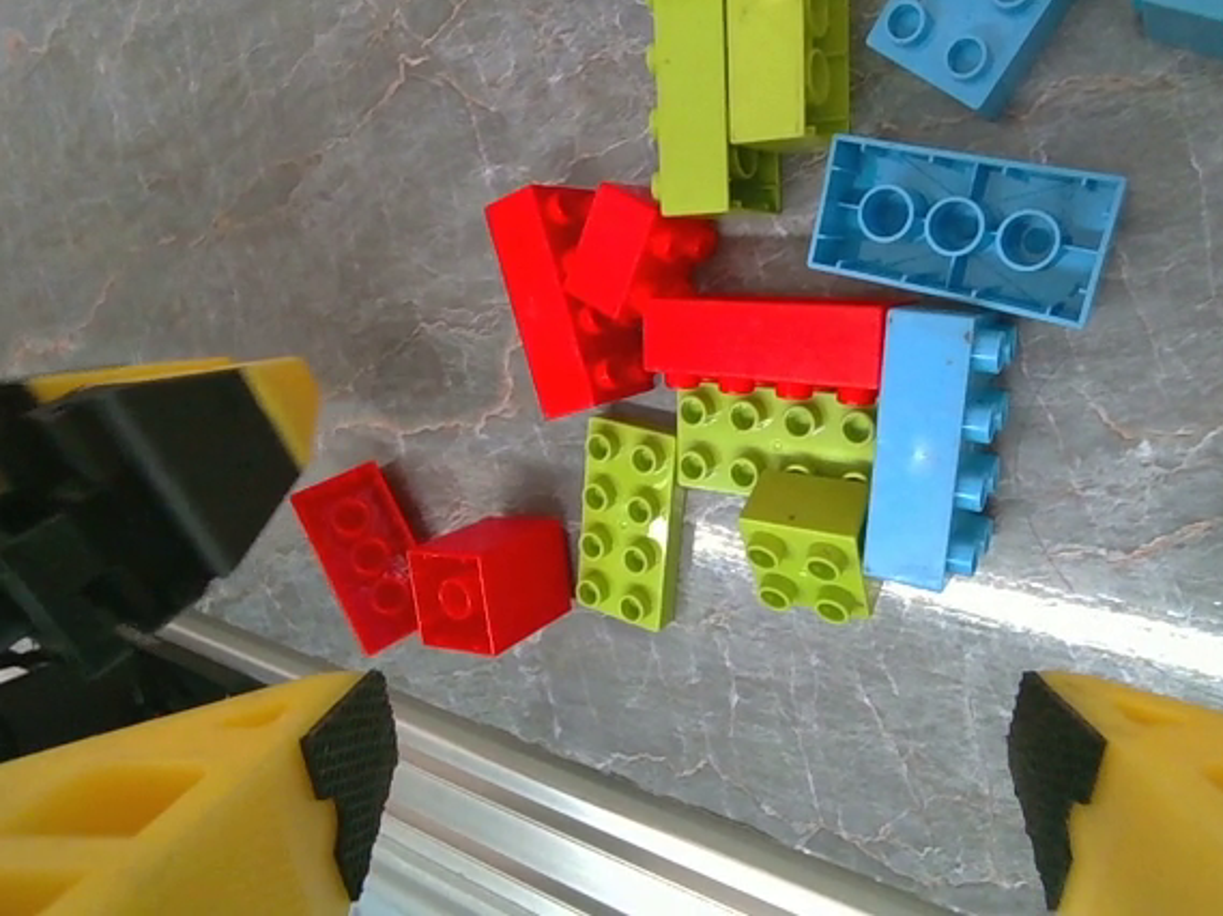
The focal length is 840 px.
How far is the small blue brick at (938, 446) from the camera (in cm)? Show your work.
Real size ≈ 6.2 cm
Edge pixels: (923, 586), (953, 315)
Apparent size = √((953 − 923)² + (586 − 315)²) = 273 px
Distance = focal length × real size ÷ apparent size = 840 × 6.2 ÷ 273 = 19.1 cm
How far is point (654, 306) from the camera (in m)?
0.216
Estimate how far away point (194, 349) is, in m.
0.374
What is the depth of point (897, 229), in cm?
19.8
